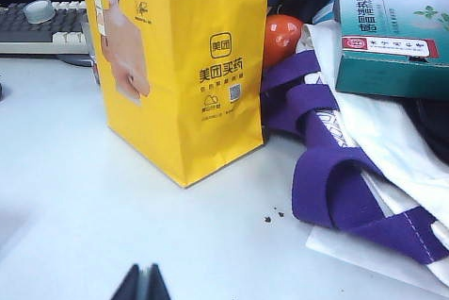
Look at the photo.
Question: distance from fingertips to the bag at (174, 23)?
Answer: around 230 millimeters

